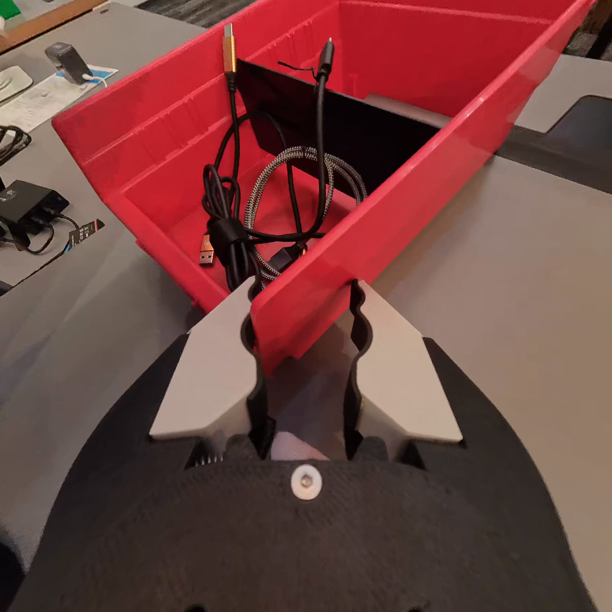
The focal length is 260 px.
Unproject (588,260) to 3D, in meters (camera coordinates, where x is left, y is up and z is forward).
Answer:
(-0.191, 0.031, 0.174)

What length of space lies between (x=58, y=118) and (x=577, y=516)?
36.6 cm

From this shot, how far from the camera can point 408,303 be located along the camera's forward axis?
0.593 feet

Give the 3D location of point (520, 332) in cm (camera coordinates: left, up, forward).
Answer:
(-13.3, -1.7, 16.0)

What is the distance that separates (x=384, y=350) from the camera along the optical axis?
0.282 ft

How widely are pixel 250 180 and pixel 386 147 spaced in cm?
15.3

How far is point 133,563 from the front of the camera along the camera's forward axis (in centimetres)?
4.0

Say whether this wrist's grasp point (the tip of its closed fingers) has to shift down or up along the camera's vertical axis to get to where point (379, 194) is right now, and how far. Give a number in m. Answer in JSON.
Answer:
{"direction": "up", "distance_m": 0.030}

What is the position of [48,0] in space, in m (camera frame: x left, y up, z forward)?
(0.958, 1.136, 0.954)

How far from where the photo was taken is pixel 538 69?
149mm

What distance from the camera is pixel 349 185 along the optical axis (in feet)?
0.65

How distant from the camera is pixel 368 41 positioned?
25.0 cm

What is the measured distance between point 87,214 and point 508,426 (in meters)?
0.52

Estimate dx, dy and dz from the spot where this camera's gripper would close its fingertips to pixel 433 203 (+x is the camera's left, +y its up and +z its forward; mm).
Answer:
(-82, 50, 12)

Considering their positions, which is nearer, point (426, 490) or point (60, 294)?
point (426, 490)

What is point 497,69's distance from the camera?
20.2 cm

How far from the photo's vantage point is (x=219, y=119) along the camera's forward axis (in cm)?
22.7

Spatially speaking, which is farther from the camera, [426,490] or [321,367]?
[321,367]

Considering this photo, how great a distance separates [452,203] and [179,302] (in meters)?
0.24

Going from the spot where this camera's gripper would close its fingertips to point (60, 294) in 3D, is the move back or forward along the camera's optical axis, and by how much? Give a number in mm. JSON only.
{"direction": "forward", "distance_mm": 86}

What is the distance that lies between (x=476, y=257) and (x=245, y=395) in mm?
194

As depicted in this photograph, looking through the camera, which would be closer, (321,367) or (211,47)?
(321,367)

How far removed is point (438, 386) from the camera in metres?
0.07

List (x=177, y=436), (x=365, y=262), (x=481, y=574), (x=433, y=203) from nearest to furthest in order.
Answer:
(x=481, y=574) < (x=177, y=436) < (x=365, y=262) < (x=433, y=203)

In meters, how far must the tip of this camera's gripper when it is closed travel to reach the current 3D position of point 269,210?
0.12

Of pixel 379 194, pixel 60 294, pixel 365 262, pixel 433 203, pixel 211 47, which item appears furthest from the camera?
pixel 60 294

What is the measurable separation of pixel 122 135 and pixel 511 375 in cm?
31.0
